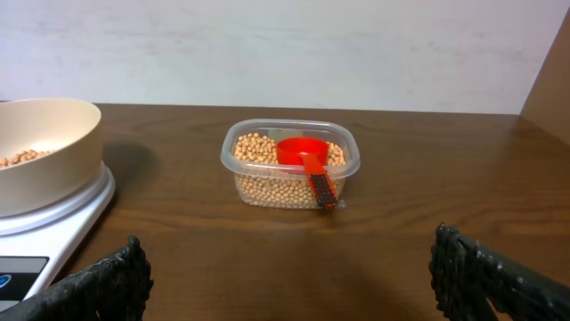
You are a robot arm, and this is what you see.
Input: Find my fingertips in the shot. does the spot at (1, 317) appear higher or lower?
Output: Lower
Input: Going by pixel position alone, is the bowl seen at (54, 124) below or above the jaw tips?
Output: Above
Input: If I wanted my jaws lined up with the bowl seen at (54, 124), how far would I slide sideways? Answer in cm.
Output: Left 29 centimeters
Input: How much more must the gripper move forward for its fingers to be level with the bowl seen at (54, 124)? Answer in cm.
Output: 27 centimeters
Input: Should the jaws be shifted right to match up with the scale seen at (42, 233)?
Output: Nope
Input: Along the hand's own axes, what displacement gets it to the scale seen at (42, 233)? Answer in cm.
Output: Left 23 centimeters, down 11 centimeters and forward 15 centimeters
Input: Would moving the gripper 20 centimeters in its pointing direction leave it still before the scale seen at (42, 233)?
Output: Nope
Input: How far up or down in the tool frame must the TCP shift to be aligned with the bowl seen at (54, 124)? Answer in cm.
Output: Down 4 centimeters
